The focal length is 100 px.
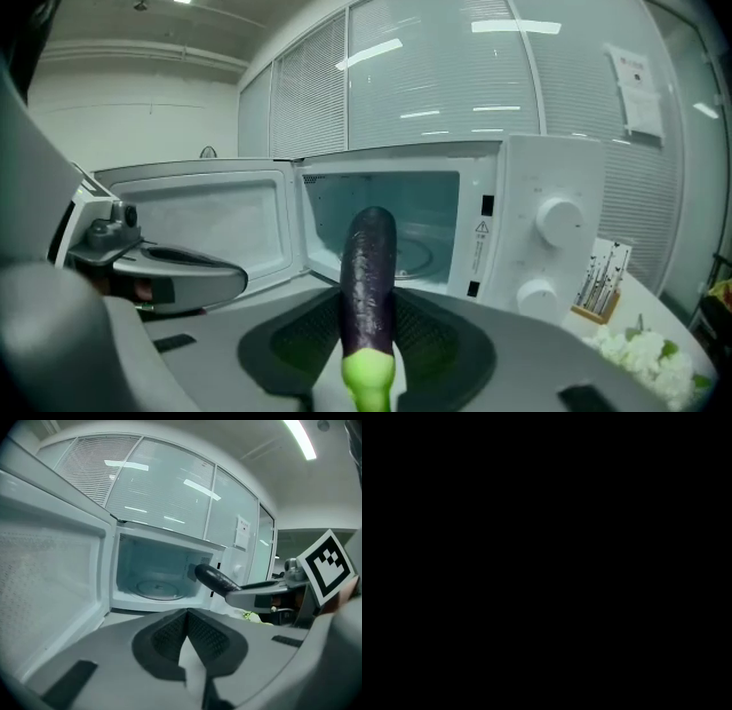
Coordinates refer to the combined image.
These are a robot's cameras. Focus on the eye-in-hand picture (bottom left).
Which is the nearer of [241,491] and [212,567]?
[212,567]

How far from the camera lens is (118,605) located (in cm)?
23.4

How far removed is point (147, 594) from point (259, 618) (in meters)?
0.41

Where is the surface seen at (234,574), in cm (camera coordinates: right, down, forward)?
(17.8, 3.3, 29.4)

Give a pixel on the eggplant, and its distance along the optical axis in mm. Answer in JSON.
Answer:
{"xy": [215, 579], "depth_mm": 176}

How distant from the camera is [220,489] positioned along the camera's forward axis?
1.03 metres

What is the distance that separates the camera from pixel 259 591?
0.11 m

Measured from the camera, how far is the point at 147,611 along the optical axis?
0.28m

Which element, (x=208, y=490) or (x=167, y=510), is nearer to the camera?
(x=167, y=510)

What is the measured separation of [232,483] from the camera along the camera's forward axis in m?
1.08

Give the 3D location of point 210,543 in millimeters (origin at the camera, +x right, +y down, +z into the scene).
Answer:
(94, -66, 288)

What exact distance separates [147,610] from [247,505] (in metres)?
1.94

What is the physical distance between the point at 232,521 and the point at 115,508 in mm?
1397

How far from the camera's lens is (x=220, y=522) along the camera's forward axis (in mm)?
1098

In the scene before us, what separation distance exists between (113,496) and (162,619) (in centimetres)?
110.8

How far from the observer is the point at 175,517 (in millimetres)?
913

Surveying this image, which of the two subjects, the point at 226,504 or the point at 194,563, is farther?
the point at 226,504

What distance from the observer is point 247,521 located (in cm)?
127.2
